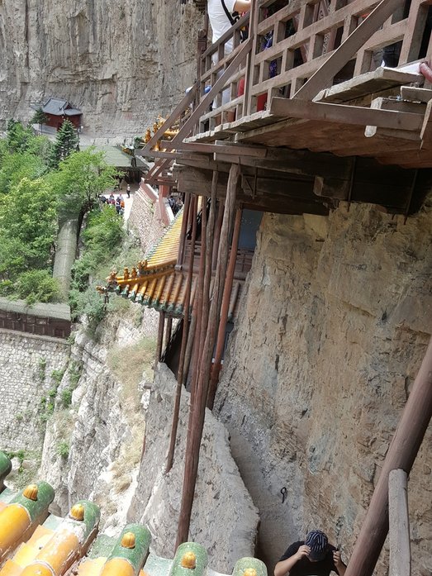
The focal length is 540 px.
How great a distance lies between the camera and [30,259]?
2158 cm

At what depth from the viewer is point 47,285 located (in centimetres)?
1972

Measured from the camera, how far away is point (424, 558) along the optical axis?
3514mm

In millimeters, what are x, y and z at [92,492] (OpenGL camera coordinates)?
(-2692, -4433, -11641)

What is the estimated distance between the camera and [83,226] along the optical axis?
80.7 feet

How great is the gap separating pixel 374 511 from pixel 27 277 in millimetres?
19161

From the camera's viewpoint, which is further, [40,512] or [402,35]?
[40,512]

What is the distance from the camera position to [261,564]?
8.79 feet

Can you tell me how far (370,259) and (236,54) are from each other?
197 cm

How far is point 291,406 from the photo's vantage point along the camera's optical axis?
20.1ft

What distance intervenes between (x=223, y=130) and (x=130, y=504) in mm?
7001

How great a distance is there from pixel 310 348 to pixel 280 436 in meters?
1.20

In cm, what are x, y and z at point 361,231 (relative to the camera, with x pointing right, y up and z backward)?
(123, 48, -453)

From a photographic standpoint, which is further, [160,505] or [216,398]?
[216,398]

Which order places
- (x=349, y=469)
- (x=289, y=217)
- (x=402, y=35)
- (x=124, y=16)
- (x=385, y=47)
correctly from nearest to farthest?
(x=402, y=35), (x=385, y=47), (x=349, y=469), (x=289, y=217), (x=124, y=16)

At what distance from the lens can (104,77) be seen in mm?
37438

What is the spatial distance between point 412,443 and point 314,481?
3003 mm

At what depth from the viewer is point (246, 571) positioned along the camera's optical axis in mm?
2557

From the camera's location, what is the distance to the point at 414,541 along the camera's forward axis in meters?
3.60

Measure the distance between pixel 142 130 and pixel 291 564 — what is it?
1449 inches

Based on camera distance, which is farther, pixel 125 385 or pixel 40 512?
pixel 125 385

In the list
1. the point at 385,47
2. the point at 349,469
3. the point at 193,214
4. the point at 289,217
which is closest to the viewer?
the point at 385,47

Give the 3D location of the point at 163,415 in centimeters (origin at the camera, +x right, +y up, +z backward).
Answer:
(-77, -189, -795)
